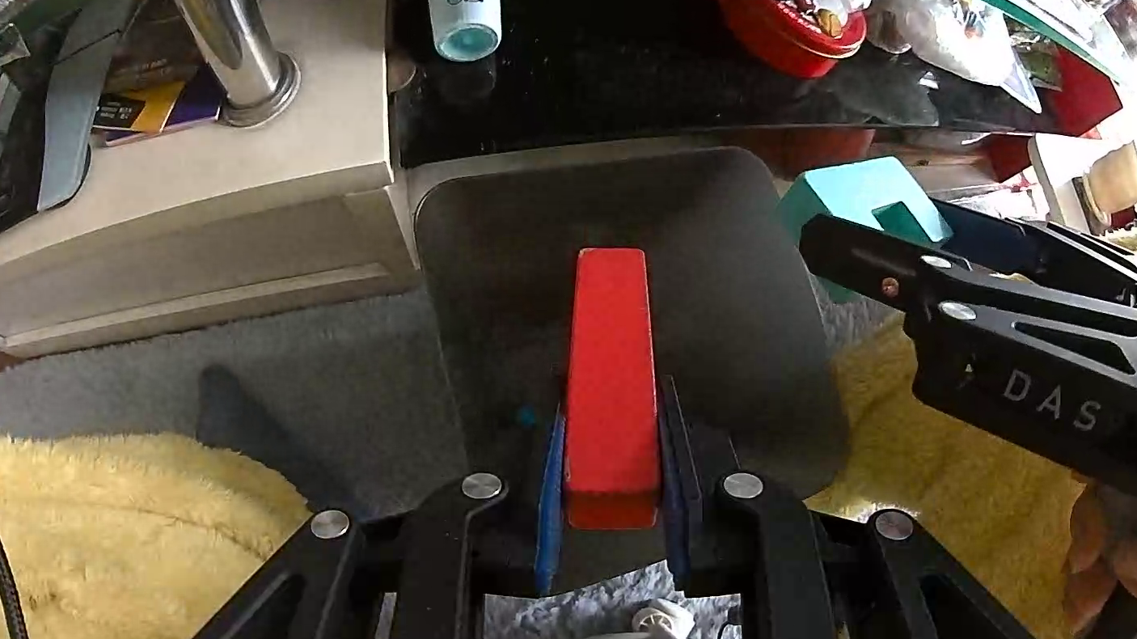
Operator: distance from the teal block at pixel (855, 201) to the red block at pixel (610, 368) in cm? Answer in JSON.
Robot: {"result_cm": 9.6}
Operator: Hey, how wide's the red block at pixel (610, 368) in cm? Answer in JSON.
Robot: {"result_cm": 2.0}
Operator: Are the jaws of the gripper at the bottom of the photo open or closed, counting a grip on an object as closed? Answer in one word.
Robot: Closed
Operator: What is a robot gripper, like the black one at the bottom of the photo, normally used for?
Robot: It is used to grasp, hold and move objects.
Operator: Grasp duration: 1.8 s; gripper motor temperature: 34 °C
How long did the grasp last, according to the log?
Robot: 1.8 seconds
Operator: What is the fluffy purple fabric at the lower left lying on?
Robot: The fluffy fabric is yellow, not purple; it lies on grey carpet.
